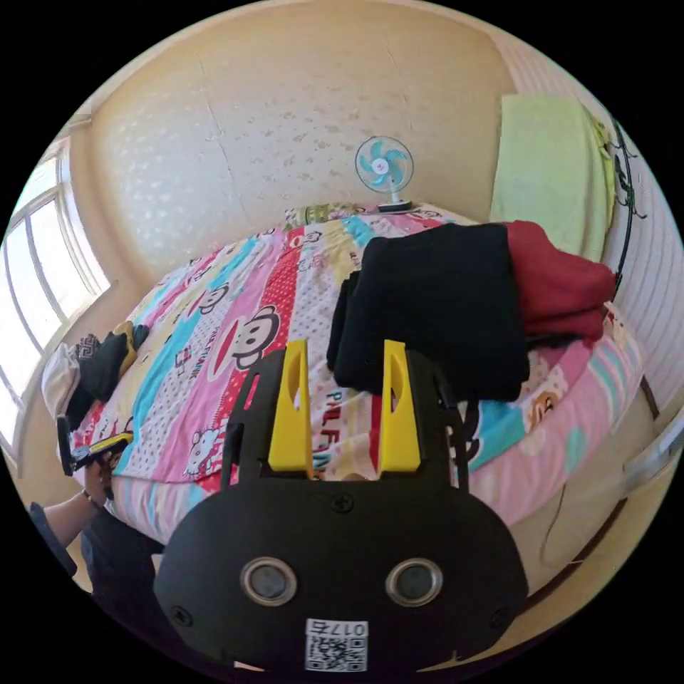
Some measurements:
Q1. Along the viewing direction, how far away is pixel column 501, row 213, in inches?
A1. Its depth is about 44.6 in.

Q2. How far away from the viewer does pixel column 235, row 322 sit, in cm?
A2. 47.6 cm or so.

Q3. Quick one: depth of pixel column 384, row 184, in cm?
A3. Pixel column 384, row 184 sits about 97.7 cm away.

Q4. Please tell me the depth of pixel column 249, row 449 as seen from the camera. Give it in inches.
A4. 2.4 in or so.

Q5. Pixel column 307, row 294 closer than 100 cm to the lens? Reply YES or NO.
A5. YES

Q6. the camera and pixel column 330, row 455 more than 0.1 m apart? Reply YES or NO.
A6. YES

